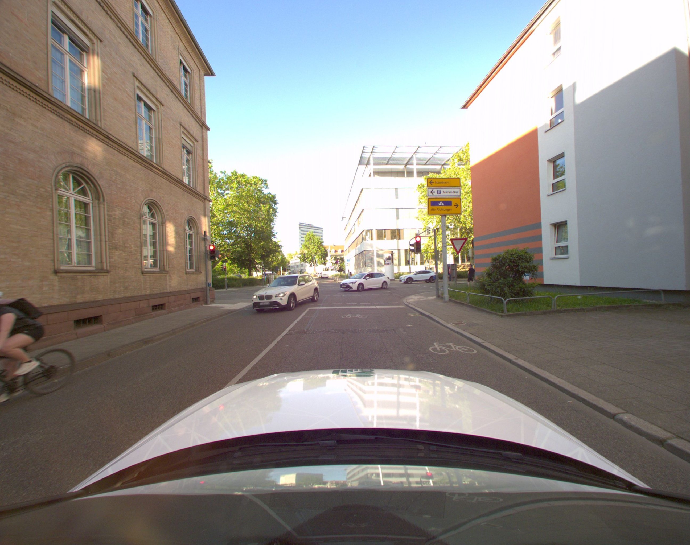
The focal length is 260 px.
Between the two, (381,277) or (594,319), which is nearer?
(594,319)

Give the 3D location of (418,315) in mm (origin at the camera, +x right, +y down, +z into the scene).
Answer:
(2416, 1542, 9080)

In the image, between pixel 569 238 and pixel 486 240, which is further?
pixel 486 240

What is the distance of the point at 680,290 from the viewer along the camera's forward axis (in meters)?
7.43

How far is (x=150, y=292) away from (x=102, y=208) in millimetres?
3305

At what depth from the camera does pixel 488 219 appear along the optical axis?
15.6m

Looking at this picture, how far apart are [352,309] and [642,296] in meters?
9.61

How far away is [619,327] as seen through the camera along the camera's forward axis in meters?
5.60

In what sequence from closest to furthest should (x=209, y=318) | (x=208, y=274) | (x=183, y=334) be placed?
1. (x=183, y=334)
2. (x=209, y=318)
3. (x=208, y=274)

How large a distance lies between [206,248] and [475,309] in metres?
13.4

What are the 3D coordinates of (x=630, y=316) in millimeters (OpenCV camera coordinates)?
(7096, 1125, 6522)

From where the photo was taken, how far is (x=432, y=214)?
36.7 ft

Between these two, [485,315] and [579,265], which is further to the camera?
[579,265]

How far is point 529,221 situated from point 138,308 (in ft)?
55.3

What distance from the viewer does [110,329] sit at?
7725 mm

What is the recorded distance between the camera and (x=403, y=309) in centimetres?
1049

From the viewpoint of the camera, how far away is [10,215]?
547cm

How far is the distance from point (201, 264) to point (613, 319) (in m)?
16.5

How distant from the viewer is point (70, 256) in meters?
7.08

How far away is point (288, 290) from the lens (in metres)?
11.2

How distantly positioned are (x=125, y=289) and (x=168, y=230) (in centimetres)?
347

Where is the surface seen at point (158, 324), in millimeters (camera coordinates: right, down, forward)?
(-6283, 1743, 8471)

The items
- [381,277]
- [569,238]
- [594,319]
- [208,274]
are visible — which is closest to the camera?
[594,319]
